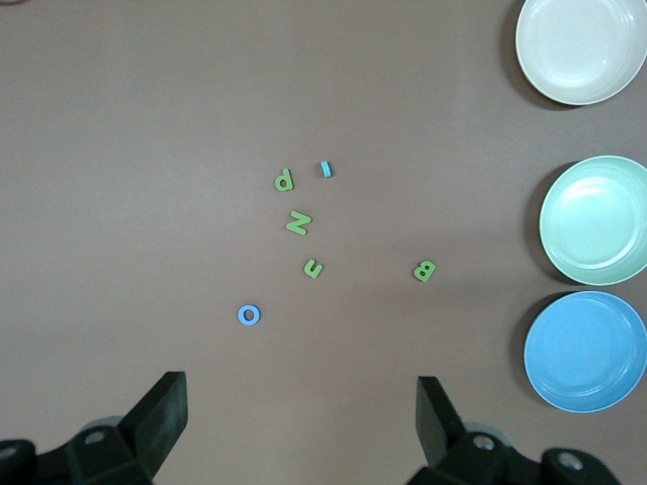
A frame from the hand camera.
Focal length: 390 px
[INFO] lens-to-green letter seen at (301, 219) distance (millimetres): 609
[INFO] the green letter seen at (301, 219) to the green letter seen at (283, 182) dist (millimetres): 64
